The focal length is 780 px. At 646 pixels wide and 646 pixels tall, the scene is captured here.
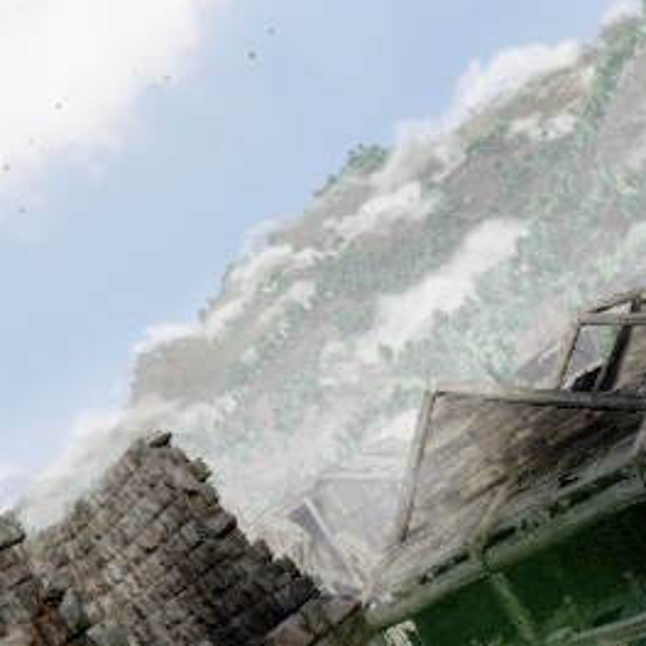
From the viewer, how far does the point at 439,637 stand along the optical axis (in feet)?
68.4

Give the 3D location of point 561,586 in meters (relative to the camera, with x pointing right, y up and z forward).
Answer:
(5.53, -6.26, 17.89)

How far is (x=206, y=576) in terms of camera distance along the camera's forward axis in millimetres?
12391

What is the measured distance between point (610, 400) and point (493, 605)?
6.38 meters

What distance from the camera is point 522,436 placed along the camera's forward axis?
1870 cm

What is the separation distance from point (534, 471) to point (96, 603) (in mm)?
10381

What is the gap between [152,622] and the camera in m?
13.7

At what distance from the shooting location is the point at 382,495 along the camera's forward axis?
46.4m

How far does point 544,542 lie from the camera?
1611 cm

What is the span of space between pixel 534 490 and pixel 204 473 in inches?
331

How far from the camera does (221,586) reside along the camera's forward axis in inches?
480

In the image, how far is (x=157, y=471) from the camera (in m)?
12.6

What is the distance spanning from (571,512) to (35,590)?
11063 mm

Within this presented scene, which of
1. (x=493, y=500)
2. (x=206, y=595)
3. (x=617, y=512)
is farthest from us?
(x=493, y=500)

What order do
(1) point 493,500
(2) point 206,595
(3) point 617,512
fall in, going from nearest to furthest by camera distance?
1. (2) point 206,595
2. (3) point 617,512
3. (1) point 493,500

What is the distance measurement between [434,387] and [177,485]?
9.45m

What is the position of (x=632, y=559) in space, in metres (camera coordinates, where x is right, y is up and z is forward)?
(6.90, -5.41, 17.28)

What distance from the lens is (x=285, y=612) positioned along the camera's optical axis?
11.3 metres

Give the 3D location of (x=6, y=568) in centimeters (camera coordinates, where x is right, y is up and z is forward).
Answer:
(-353, -279, 839)

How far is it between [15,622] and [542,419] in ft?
43.4

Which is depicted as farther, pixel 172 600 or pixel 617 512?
pixel 617 512

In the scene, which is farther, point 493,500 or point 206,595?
point 493,500
